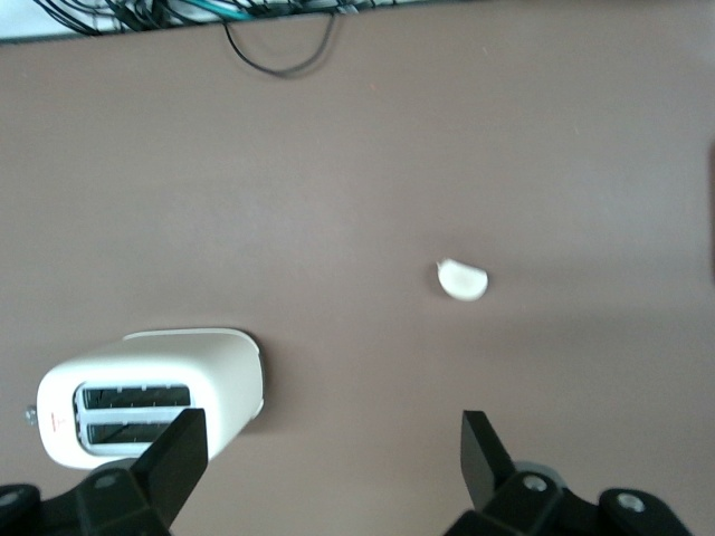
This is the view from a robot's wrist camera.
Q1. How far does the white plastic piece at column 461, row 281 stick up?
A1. It stands 0.9 in high.

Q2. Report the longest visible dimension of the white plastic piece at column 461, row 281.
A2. It's about 2.6 in long.

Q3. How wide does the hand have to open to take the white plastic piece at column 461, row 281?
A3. 1.8 in

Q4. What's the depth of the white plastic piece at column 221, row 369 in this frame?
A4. Looks like 20.3 in.

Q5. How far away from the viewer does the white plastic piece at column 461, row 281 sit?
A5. Roughly 22.7 in.

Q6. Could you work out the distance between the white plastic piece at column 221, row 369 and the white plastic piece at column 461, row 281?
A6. I get 12.7 in.

